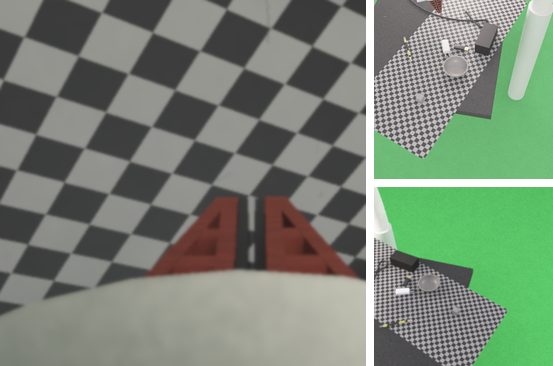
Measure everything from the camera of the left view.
**Depth of the point at column 270, row 130 from the viewer?**
18.2 cm

**What depth does the camera see the point at column 176, row 157 at?**
18.4 cm

**So how far away from us is the point at column 3, row 168 in this picture?**
17.8 cm

**Let me check the distance from the point at column 3, row 168 to the point at column 270, row 130.**
6.6 cm

**Checking: how far is the point at column 330, row 46 from my camera right now?**
16.7 cm

